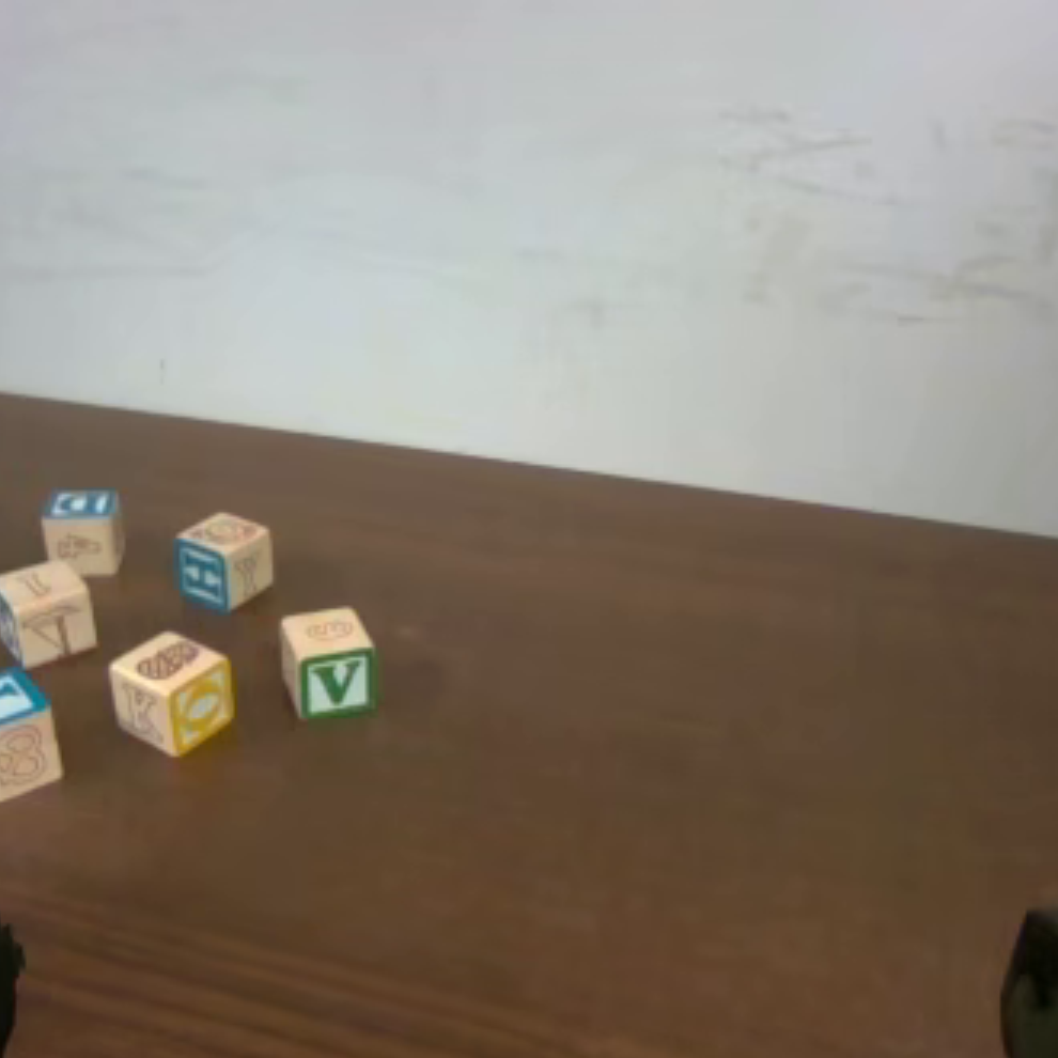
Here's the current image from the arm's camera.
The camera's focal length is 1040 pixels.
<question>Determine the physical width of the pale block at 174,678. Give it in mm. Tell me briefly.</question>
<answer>Measured across, the pale block at 174,678 comes to 46 mm.</answer>
